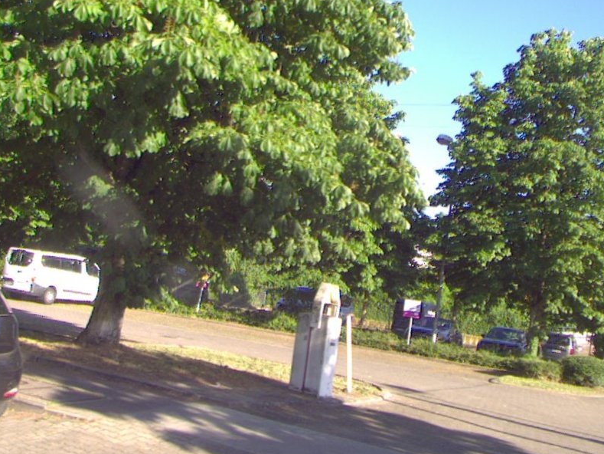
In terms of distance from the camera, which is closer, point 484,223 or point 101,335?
point 101,335

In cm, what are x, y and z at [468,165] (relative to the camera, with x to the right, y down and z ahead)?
(572, -201, 2667)

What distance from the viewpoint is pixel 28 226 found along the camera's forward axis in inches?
1433

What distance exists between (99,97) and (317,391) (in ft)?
15.8

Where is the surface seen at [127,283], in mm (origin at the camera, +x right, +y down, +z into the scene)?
(-2515, 776, 10741)

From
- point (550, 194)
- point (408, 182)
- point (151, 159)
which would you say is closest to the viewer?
point (408, 182)

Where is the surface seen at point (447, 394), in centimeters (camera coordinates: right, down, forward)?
(290, 322, 1500)

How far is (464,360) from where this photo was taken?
1044 inches

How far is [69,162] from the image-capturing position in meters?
14.3

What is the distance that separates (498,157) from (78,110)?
825 inches

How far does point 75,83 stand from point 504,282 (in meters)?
22.0

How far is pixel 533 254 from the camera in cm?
2558

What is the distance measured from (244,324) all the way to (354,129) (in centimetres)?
1976

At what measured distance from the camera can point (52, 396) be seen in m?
7.88

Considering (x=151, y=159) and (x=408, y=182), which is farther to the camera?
(x=151, y=159)

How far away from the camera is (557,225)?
2450 cm

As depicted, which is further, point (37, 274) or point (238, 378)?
point (37, 274)

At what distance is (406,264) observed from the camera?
28.4m

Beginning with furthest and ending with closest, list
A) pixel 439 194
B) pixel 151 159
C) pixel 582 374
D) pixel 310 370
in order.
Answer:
pixel 439 194 > pixel 582 374 > pixel 151 159 > pixel 310 370

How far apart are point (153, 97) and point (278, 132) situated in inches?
86.0

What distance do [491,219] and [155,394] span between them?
18842 millimetres

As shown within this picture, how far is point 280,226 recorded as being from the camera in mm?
9521

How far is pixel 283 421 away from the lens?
833cm
